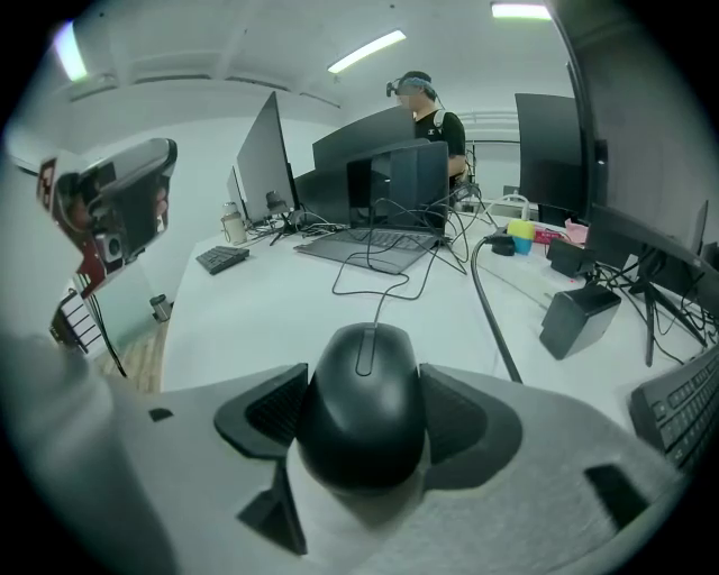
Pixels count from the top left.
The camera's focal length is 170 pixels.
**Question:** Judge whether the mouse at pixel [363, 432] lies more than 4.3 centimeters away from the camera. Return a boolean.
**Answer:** True

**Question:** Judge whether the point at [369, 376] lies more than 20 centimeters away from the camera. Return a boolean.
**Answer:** False

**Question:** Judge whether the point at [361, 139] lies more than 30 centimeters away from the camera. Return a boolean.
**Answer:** True

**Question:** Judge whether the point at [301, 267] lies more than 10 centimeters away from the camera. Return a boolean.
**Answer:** True

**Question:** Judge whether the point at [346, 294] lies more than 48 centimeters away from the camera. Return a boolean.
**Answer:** False

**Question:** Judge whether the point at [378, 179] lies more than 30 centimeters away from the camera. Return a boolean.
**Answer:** True

